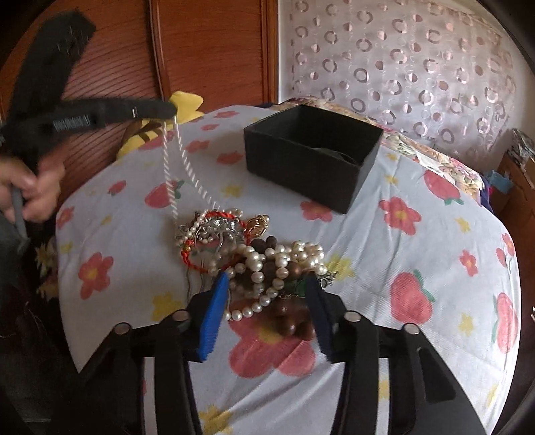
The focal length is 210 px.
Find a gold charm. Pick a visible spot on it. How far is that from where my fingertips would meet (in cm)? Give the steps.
Where the fingertips would meet: at (268, 282), depth ≈ 12.9 cm
Gold charm: at (257, 225), depth ≈ 17.8 cm
Forward = object depth - fingertip depth = 17.8 - 12.9 = 4.9 cm
Right of the fingertips ≈ -0.9 cm
Down from the fingertips ≈ -3.6 cm
Straight-line distance = √(forward² + right² + down²) = √(4.9² + (-0.9)² + (-3.6)²) = 6.1 cm
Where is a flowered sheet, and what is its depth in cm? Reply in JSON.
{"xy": [415, 251], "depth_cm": 16.0}
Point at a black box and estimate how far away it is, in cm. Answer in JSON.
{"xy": [318, 153], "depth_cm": 16.5}
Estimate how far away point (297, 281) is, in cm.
12.8
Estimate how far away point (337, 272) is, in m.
0.15
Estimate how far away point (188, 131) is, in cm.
35.0
